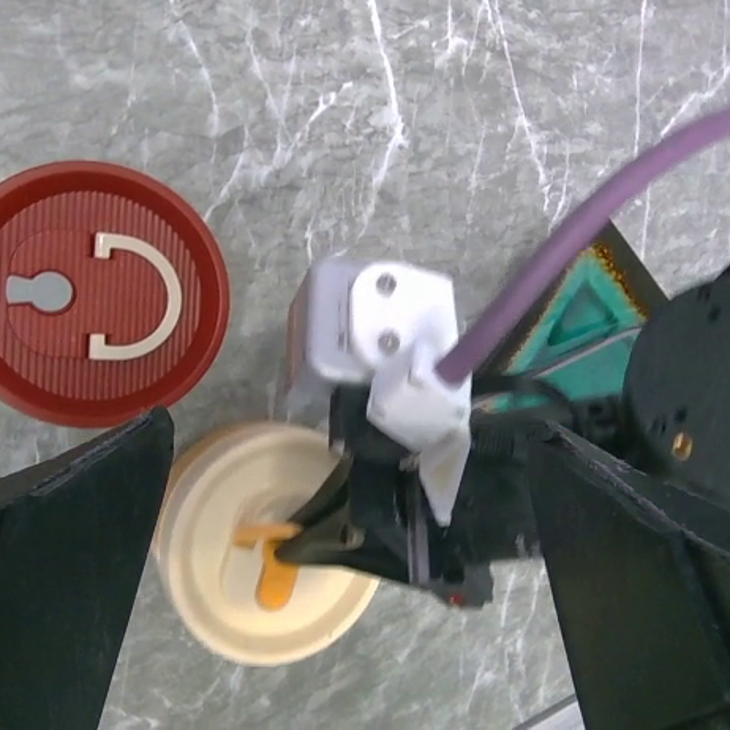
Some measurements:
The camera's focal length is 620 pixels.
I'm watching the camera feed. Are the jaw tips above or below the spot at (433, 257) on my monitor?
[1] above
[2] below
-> 2
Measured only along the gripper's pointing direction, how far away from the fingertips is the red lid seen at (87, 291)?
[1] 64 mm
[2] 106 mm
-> 2
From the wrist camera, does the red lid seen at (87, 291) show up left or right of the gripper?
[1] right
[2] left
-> 2
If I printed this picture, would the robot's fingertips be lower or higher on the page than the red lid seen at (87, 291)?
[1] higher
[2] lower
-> 2
